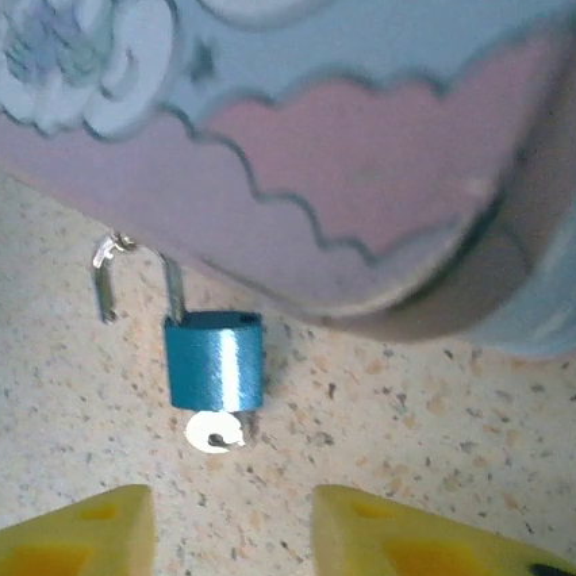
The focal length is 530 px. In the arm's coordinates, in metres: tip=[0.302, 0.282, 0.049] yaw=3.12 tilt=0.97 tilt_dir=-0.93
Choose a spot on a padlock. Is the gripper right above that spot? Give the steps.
Padlock: at (212, 365)
Spot straight below the gripper: (348, 496)
Error right in the picture ≈ -0.024 m
Error up in the picture ≈ 0.030 m
Picture right, in the arm's axes = (cos(yaw), sin(yaw)) = (cos(3.12), sin(3.12)) = (-1.000, 0.022)
Picture up, in the arm's axes = (-sin(yaw), cos(yaw)) = (-0.022, -1.000)
Move = error right · picture right + error up · picture up = -0.024 · (-1.000, 0.022) + 0.030 · (-0.022, -1.000) = (0.023, -0.031) m
Target = tip + move = (0.302, 0.282) + (0.023, -0.031) = (0.325, 0.251) m
Distance to move = √(0.023² + (-0.031)²) = 0.039 m
Lined up (within 0.02 m)? 0.039 ≥ 0.02, so no
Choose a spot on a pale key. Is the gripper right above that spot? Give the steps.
Pale key: at (217, 429)
Spot straight below the gripper: (348, 496)
Error right in the picture ≈ -0.035 m
Error up in the picture ≈ 0.016 m
Picture right, in the arm's axes = (cos(yaw), sin(yaw)) = (cos(3.12), sin(3.12)) = (-1.000, 0.022)
Picture up, in the arm's axes = (-sin(yaw), cos(yaw)) = (-0.022, -1.000)
Move = error right · picture right + error up · picture up = -0.035 · (-1.000, 0.022) + 0.016 · (-0.022, -1.000) = (0.035, -0.017) m
Target = tip + move = (0.302, 0.282) + (0.035, -0.017) = (0.337, 0.265) m
Distance to move = √(0.035² + (-0.017)²) = 0.039 m
Lined up (within 0.02 m)? 0.039 ≥ 0.02, so no
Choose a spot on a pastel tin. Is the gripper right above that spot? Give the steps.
Pastel tin: at (399, 148)
Spot straight below the gripper: (348, 496)
Error right in the picture ≈ 0.050 m
Error up in the picture ≈ 0.034 m
Picture right, in the arm's axes = (cos(yaw), sin(yaw)) = (cos(3.12), sin(3.12)) = (-1.000, 0.022)
Picture up, in the arm's axes = (-sin(yaw), cos(yaw)) = (-0.022, -1.000)
Move = error right · picture right + error up · picture up = 0.050 · (-1.000, 0.022) + 0.034 · (-0.022, -1.000) = (-0.051, -0.033) m
Target = tip + move = (0.302, 0.282) + (-0.051, -0.033) = (0.251, 0.249) m
Distance to move = √((-0.051)² + (-0.033)²) = 0.061 m
Lined up (within 0.02 m)? 0.061 ≥ 0.02, so no
